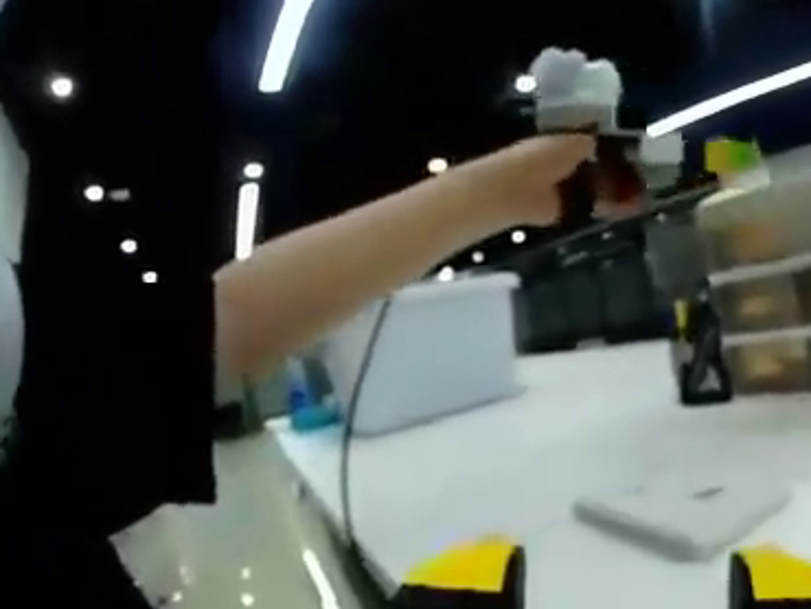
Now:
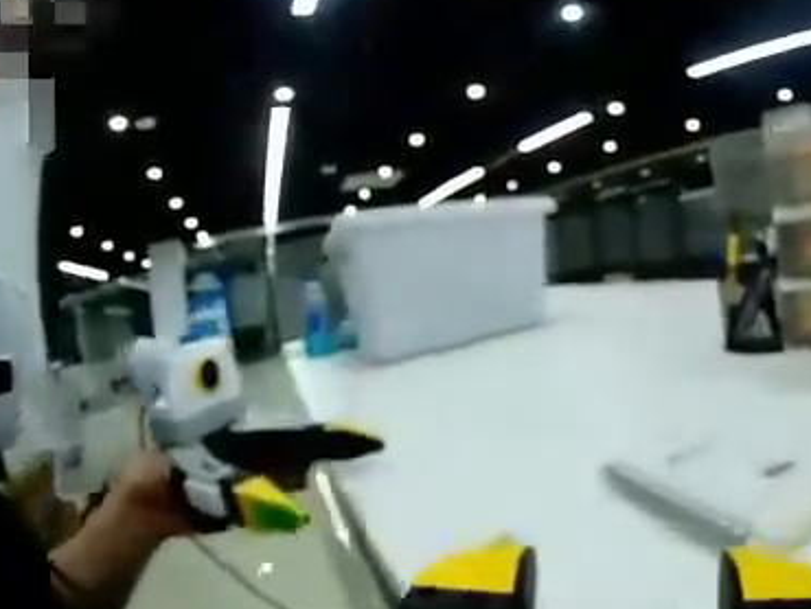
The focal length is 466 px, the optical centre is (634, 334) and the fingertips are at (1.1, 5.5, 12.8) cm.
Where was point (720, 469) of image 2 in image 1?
[669, 498]
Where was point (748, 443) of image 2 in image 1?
[700, 479]
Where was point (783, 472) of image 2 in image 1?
[715, 495]
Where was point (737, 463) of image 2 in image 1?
[683, 492]
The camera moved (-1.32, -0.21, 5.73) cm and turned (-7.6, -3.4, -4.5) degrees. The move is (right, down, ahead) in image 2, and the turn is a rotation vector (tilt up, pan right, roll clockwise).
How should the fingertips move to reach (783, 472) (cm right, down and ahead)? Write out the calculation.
Match in image 1: (715, 495)
Lens distortion: too large to triangulate
Depth by eye ≈ 20.7 cm
Right of the camera ≈ 7.1 cm
Down from the camera ≈ 6.6 cm
From the fingertips = (right, down, depth) − fingertips = (7.1, 6.6, 20.7) − (1.1, 5.5, 12.8) = (6.0, 1.1, 7.9) cm
Between the fingers? no
